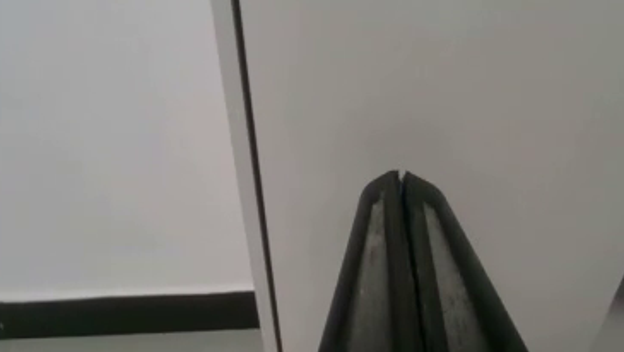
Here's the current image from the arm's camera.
Operator: Tell me the distance between the camera and pixel (129, 255).
Robot: 65.7 centimetres
Operator: Camera distance of pixel (611, 214)?
Robot: 29.6 centimetres
Operator: What's the depth to pixel (21, 205)?
Robot: 61.8 centimetres
Operator: Range to pixel (327, 207)?
Robot: 28.1 centimetres
Operator: Pixel (594, 275) or pixel (462, 132): which one is nearer the camera?
Robot: Pixel (462, 132)
